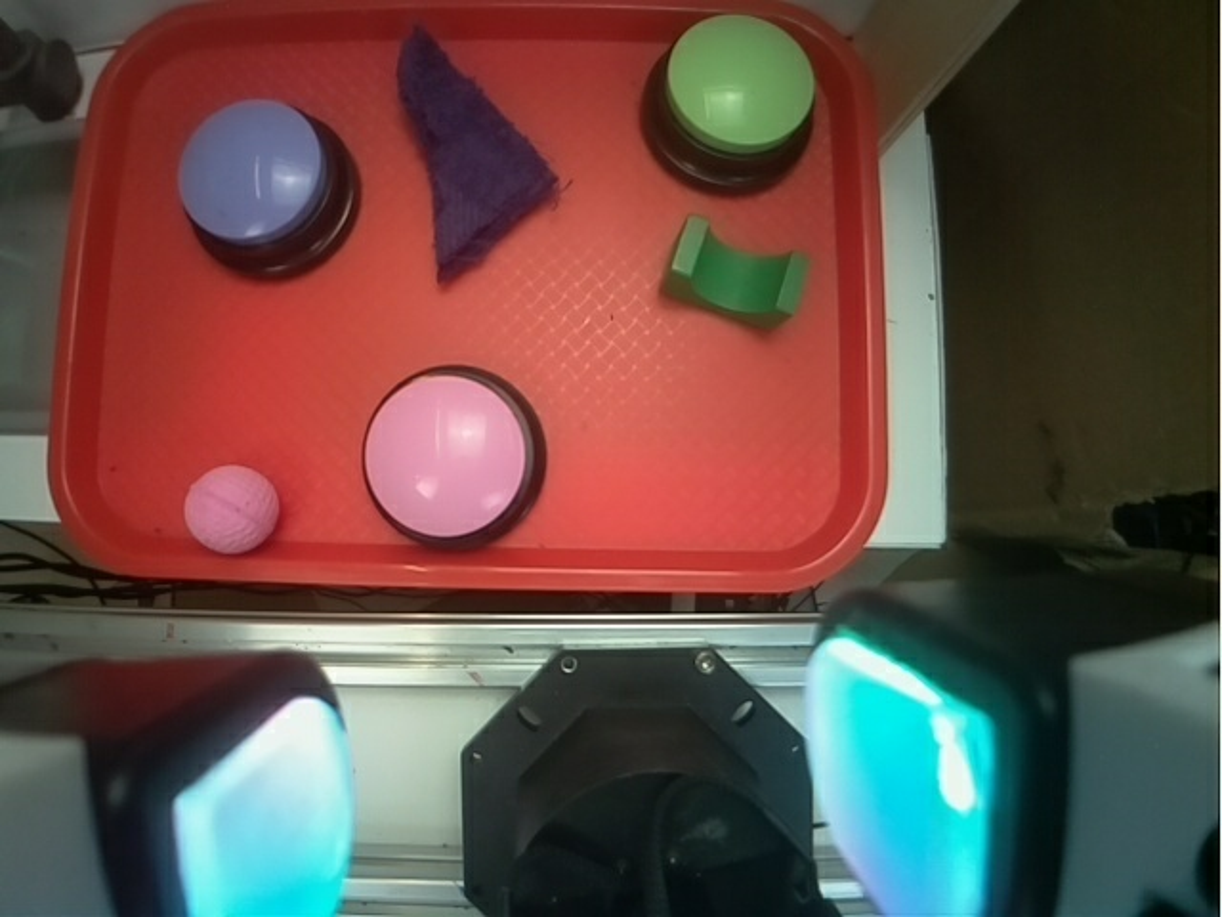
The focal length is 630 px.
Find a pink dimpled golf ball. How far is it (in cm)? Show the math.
Location: (233, 509)
Opposite edges: (189, 488), (273, 530)
Span in the image = sqrt((273 - 189)^2 + (530 - 488)^2) = 94 px
Actual span ≈ 4.0 cm
Depth = focal length * actual span / span in the image = 630 * 4.0 / 94 = 26.8 cm
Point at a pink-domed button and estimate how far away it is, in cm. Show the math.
Location: (453, 459)
Opposite edges: (363, 457), (543, 457)
Span in the image = 543 - 363 = 180 px
Actual span ≈ 7.9 cm
Depth = focal length * actual span / span in the image = 630 * 7.9 / 180 = 27.6 cm
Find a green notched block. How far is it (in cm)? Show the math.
Location: (734, 270)
Opposite edges: (675, 252), (800, 298)
Span in the image = sqrt((800 - 675)^2 + (298 - 252)^2) = 133 px
Actual span ≈ 6.1 cm
Depth = focal length * actual span / span in the image = 630 * 6.1 / 133 = 28.9 cm
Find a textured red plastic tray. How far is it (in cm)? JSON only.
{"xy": [631, 459], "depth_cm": 30.3}
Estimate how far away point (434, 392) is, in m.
0.276
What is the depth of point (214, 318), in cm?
30.5
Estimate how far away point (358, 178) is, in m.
0.309
